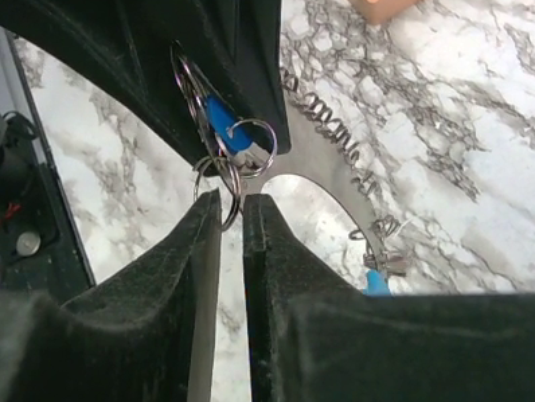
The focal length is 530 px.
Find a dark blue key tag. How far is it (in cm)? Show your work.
Location: (221, 118)
Endpoints: (207, 100), (244, 150)
Size in pixels = sqrt((244 - 207)^2 + (150 - 100)^2) = 62 px
True size: about 1.9 cm
Depth = focal length * true size / size in pixels = 530 * 1.9 / 62 = 16.2 cm
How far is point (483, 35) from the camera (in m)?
0.600
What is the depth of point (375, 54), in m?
0.620
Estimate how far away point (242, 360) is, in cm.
49.2
